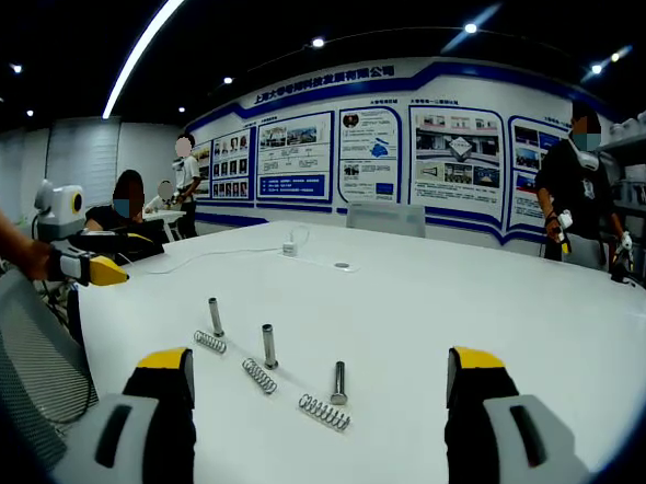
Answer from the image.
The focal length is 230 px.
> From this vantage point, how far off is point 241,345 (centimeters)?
27.3 centimeters or so.
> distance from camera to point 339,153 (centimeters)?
Looks like 236.0 centimeters.
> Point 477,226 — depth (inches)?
I'd say 70.8 inches.
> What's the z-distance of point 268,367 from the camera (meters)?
Looks like 0.237 meters.
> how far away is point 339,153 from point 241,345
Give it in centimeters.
Somewhere around 237.3 centimeters.
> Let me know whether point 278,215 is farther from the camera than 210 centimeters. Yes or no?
yes
